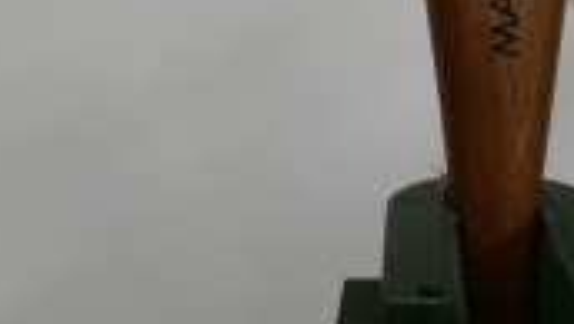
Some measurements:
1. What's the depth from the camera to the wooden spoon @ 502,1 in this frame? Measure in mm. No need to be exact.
84 mm.
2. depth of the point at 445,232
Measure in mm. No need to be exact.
90 mm.
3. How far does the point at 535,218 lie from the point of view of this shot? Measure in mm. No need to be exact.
91 mm.
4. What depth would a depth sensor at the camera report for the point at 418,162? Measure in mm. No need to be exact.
242 mm.
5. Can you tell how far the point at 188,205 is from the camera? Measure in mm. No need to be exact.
241 mm.
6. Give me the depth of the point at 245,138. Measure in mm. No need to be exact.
252 mm.
